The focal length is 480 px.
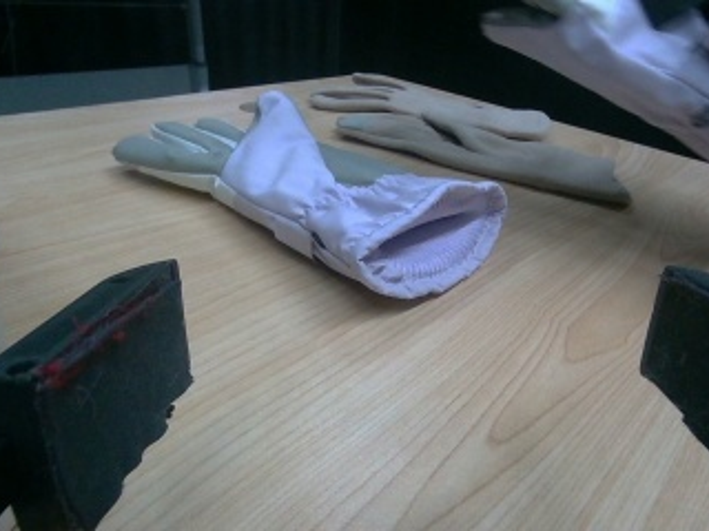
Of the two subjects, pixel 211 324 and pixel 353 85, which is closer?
pixel 211 324

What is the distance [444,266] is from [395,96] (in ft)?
1.05

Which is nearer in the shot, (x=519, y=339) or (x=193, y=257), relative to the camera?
(x=519, y=339)

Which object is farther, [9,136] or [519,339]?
[9,136]

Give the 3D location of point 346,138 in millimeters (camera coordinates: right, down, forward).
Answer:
(-6, -112, 423)

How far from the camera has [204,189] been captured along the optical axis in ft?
0.98

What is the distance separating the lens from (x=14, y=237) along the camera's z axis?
0.819 ft

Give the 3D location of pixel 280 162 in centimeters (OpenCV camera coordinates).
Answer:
(-4.1, -5.8, 26.9)

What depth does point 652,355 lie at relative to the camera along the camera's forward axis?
87mm

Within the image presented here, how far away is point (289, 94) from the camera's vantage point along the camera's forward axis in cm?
55.7

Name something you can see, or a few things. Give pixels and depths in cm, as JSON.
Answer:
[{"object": "lilac glove", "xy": [344, 204], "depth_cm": 22.2}]

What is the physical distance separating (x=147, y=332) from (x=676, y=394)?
0.292 feet

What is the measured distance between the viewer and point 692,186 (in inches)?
15.00

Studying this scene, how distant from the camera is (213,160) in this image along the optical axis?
29.1cm

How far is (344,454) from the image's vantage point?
0.493ft

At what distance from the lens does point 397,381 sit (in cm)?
17.9

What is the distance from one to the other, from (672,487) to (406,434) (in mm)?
84
